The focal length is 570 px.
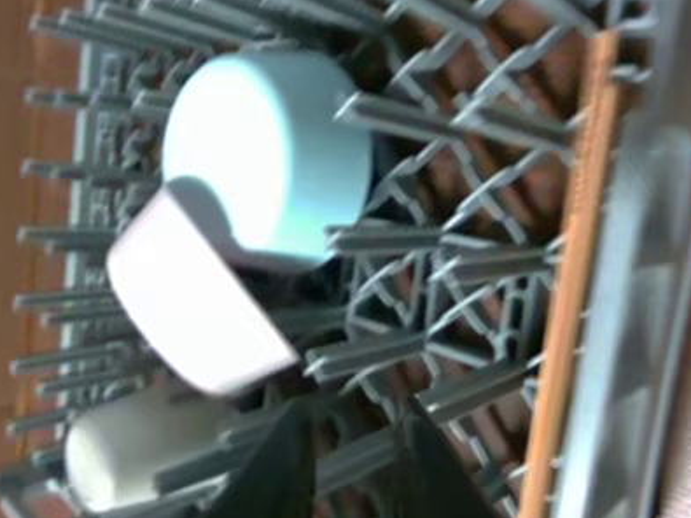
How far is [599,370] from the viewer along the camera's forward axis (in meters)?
0.15

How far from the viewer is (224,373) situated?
26.4 centimetres

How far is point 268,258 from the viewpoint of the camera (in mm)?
263

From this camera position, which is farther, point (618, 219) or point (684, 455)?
point (684, 455)

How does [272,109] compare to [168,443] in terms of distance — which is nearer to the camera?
[272,109]

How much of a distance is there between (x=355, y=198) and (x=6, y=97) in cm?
54.1

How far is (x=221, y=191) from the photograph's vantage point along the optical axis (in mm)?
267

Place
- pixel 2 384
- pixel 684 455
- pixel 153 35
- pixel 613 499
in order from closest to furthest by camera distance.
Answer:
pixel 613 499 → pixel 684 455 → pixel 153 35 → pixel 2 384

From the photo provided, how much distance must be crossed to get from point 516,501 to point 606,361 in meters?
0.14

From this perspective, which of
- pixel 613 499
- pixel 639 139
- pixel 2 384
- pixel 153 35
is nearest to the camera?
pixel 639 139

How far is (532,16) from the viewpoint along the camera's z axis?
0.25 m

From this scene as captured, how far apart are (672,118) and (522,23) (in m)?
0.13

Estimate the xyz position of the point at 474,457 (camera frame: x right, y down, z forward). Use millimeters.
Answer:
(64, 98, 283)

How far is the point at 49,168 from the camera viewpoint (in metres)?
0.44

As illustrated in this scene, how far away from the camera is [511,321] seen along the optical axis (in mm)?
261

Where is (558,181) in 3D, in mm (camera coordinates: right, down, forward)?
(94, -35, 249)

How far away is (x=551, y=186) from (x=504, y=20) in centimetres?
8.3

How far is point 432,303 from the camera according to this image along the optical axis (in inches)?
11.32

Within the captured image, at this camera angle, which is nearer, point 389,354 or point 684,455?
point 684,455

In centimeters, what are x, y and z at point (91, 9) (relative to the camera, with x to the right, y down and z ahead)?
(-22.3, -22.0, 48.9)

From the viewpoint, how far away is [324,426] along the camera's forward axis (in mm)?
341

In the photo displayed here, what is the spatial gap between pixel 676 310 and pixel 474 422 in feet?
0.40

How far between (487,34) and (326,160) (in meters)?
0.10
